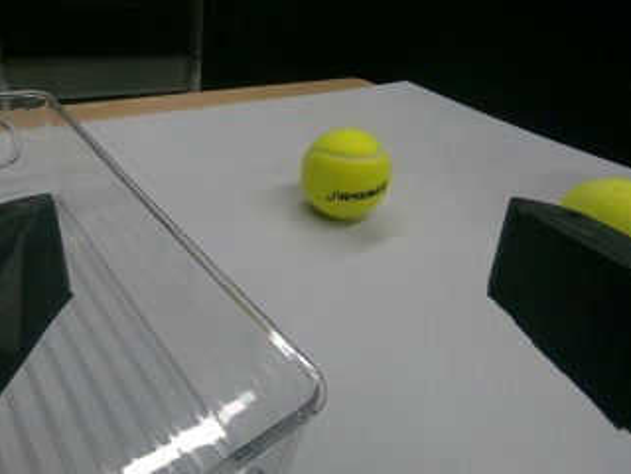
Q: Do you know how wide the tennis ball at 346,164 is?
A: 6.1 cm.
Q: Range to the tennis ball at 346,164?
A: 29.0 cm.
